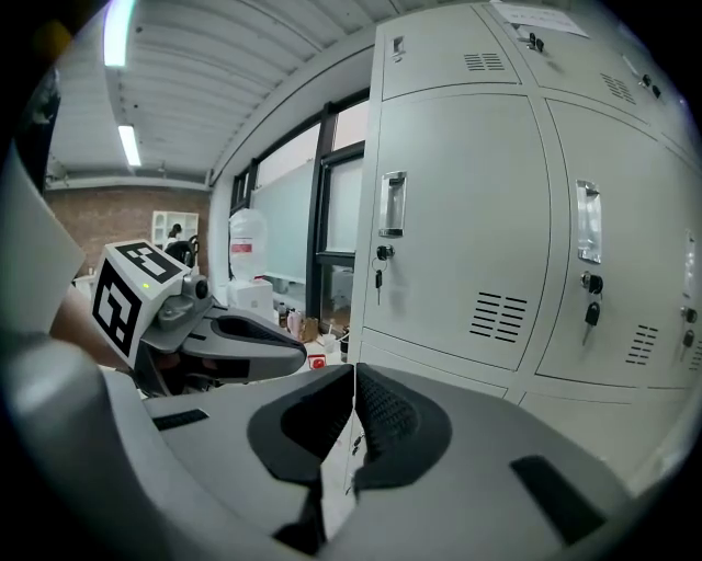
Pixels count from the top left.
- Does pixel (409, 220) lie beyond 0.17 meters of the camera? Answer in JSON.
- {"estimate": true}
- Estimate the distance between the camera and pixel (396, 298). In m, please. Answer in JSON.
- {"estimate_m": 0.26}
- What's the distance between pixel (224, 247) and pixel (265, 181)? In m, please. Answer in JSON.
- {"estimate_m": 1.83}
- From the camera's point of view, how much farther is pixel (319, 255) than pixel (462, 174)? In m, please. Answer in JSON.
- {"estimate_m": 1.19}
- Please determine how far apart pixel (409, 220) and pixel (319, 255) are. In m, please. Answer in JSON.
- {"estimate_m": 1.21}
- How long would a straight line from pixel (396, 298) to pixel (227, 201) be? In m, please. Answer in JSON.
- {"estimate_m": 4.08}
- depth from camera for pixel (224, 247)
In m, please. Answer in JSON.
- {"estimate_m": 2.92}
